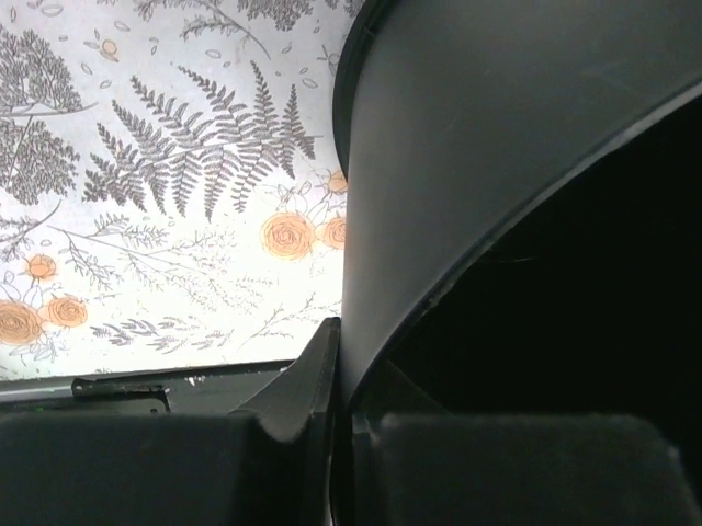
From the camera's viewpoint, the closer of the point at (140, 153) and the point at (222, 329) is the point at (140, 153).
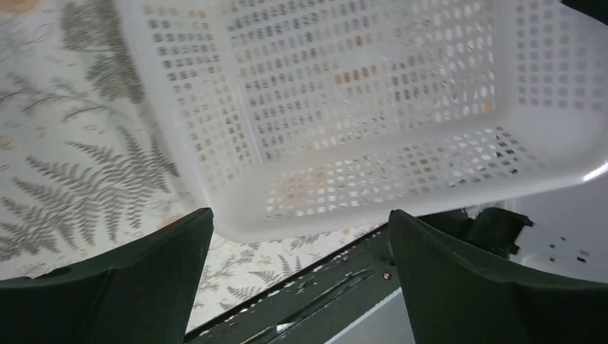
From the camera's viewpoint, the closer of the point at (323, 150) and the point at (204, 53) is the point at (204, 53).
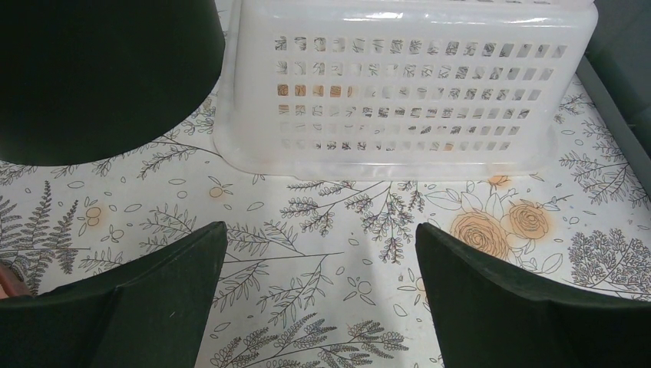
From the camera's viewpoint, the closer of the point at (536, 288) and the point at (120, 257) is the point at (536, 288).
